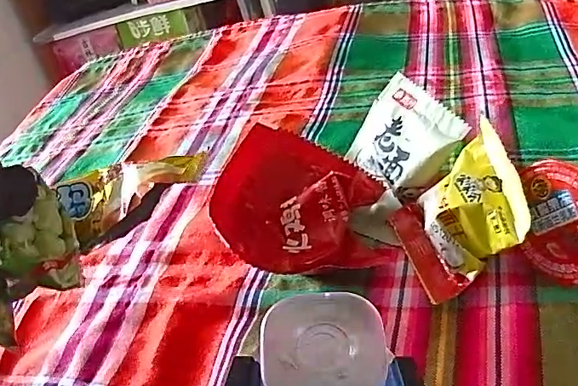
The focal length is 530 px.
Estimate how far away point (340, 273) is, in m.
0.209
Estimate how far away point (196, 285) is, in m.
0.222
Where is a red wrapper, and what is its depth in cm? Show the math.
Position in the image: (281, 204)
Edges: (221, 173), (390, 258)
Size in the image = sqrt((390 - 221)^2 + (258 - 173)^2) = 189 px
True size ≈ 8.0 cm
Distance from the camera = focal length * true size / size in the image = 530 * 8.0 / 189 = 22.4 cm
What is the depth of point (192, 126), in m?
0.336
